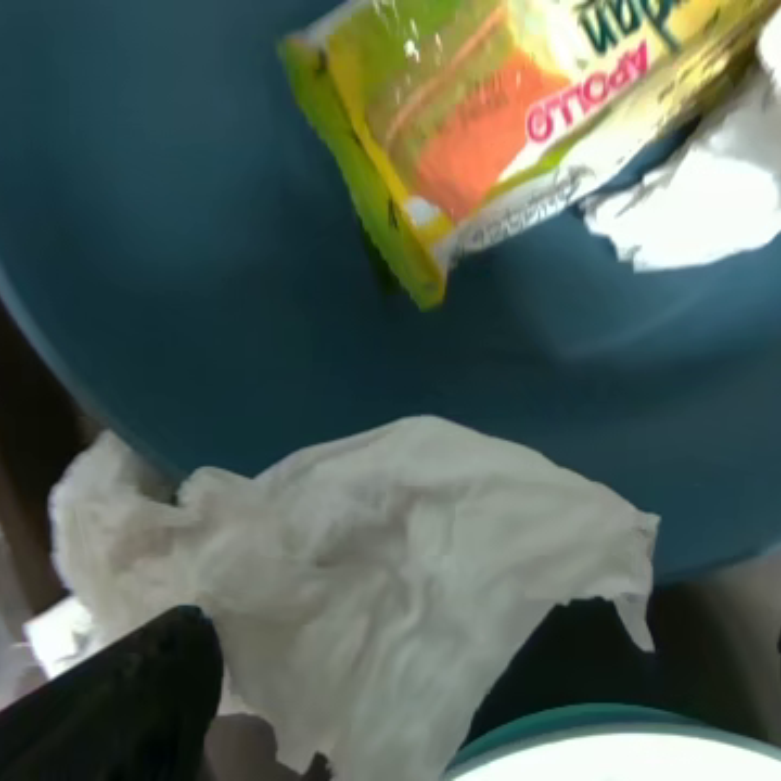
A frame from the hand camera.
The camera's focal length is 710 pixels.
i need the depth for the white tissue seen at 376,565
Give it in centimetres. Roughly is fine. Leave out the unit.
9
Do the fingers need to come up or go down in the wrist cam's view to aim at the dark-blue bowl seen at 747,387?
up
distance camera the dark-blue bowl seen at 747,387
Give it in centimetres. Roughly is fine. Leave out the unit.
13
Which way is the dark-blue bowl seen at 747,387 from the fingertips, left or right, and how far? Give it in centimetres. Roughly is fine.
right 5
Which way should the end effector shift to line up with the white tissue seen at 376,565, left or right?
left
